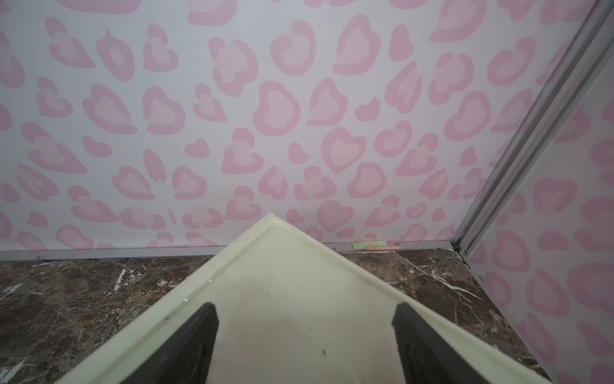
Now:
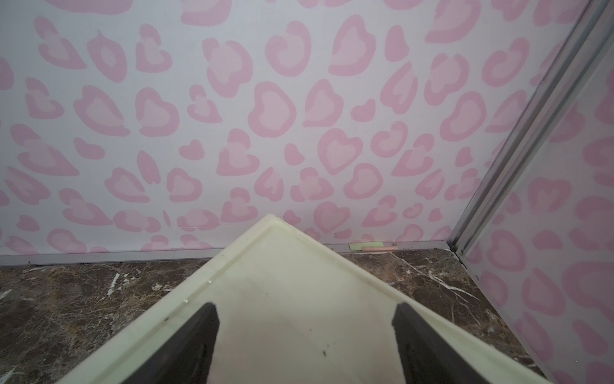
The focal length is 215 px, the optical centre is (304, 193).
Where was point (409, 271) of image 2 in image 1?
[412, 270]
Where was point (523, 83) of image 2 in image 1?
[529, 83]
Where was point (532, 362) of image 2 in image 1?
[536, 363]
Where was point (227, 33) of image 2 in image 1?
[233, 32]
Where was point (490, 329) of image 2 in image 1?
[493, 330]
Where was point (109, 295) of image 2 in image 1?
[116, 290]
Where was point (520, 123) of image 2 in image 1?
[526, 123]
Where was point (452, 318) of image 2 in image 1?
[455, 318]
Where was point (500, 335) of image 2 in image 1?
[503, 335]
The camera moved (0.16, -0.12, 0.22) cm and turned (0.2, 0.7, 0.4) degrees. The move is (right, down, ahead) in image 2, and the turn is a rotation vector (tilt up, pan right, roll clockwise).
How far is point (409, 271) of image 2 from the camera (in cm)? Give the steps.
In image 1: (412, 270)
Lens distortion: small
Corrected for the turn = (412, 270) rotated by (-0.2, -0.7, -0.4) degrees = (409, 270)
Disparity in y = 270 − 271 = -1 px, too small to triangulate
Estimated depth ≈ 40.2 cm
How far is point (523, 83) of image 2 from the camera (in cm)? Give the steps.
In image 1: (529, 83)
Lens distortion: small, but non-square pixels can throw off triangulation
Estimated depth ≈ 31.7 cm
